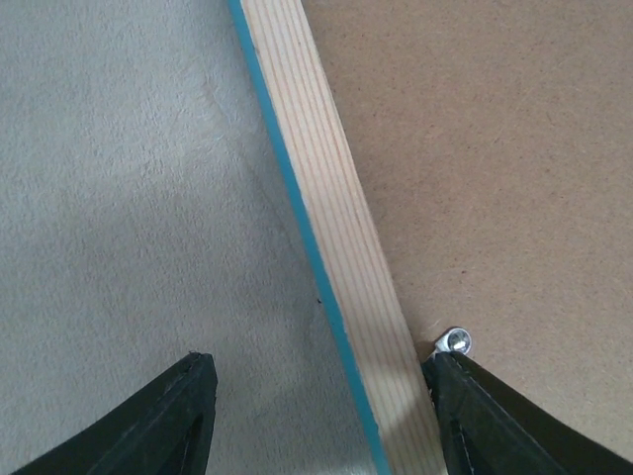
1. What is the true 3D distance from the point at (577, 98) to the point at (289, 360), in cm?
12.3 cm
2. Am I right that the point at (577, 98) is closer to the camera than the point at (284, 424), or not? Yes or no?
No
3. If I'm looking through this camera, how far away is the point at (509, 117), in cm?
12.1 cm
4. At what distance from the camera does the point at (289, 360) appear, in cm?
10.5 cm
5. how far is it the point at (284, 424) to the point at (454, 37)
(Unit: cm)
12.6 cm
